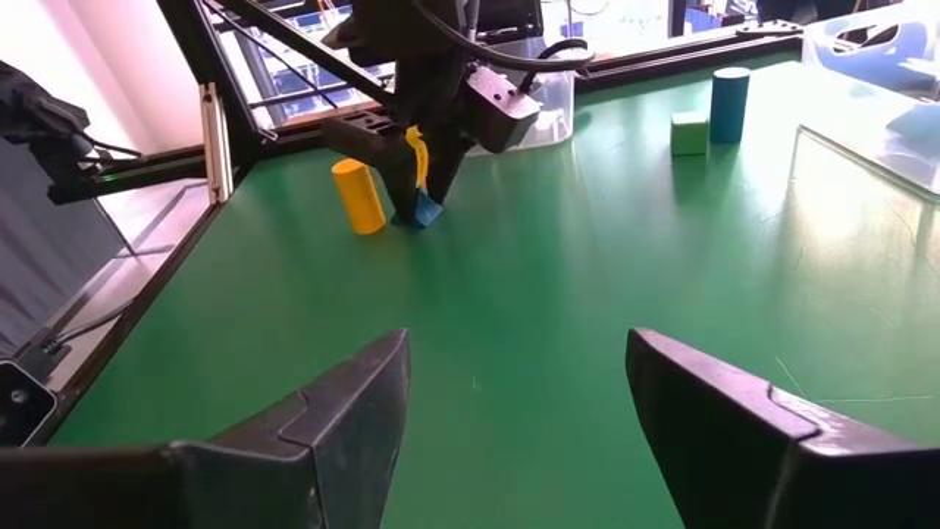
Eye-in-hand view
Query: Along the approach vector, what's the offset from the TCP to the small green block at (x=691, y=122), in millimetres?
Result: Close to 359 millimetres.
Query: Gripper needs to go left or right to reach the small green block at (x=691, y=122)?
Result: Confirmed: right.
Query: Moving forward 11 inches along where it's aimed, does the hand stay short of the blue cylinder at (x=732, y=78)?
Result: yes
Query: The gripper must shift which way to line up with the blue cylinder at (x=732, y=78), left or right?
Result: Hmm, right.
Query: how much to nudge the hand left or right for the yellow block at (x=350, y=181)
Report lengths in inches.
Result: 4.7 inches to the left, approximately.
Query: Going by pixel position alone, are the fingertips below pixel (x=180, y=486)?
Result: No.
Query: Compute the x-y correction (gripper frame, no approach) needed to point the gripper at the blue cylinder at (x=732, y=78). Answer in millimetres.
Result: You'd move 214 millimetres to the right and 63 millimetres up.
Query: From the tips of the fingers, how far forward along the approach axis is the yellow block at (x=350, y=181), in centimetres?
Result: Roughly 30.4 centimetres.
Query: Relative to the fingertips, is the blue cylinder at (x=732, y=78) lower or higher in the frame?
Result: The blue cylinder at (x=732, y=78) is higher in the frame.
